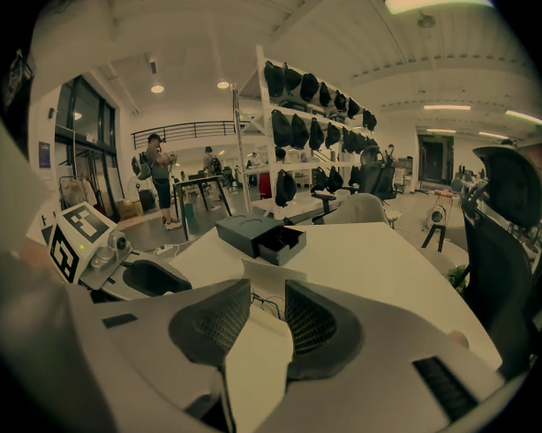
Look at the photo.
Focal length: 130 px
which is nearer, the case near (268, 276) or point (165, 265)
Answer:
point (165, 265)
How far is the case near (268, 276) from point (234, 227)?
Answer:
242 mm
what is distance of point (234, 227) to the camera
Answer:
460 mm
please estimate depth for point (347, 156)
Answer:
1450 mm
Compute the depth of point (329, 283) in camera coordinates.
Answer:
272 mm
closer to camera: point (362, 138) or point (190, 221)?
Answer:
point (362, 138)
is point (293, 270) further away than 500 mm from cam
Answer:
no
